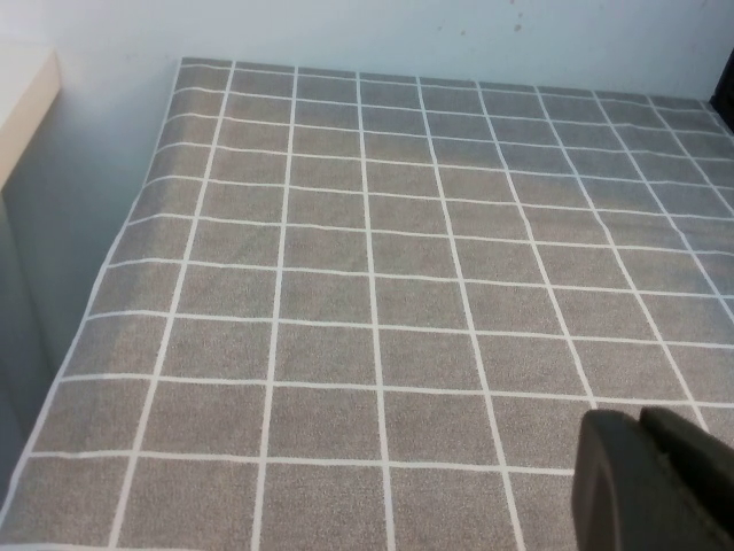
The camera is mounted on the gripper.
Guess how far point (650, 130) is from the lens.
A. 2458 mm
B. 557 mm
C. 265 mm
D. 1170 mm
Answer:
B. 557 mm
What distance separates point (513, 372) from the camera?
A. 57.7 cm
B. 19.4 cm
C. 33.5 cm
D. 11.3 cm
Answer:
C. 33.5 cm
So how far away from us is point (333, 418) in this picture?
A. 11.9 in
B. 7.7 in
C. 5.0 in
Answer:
A. 11.9 in
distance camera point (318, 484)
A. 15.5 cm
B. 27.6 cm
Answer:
B. 27.6 cm
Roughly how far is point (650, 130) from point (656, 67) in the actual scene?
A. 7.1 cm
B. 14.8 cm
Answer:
A. 7.1 cm
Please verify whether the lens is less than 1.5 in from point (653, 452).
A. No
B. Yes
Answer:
A. No
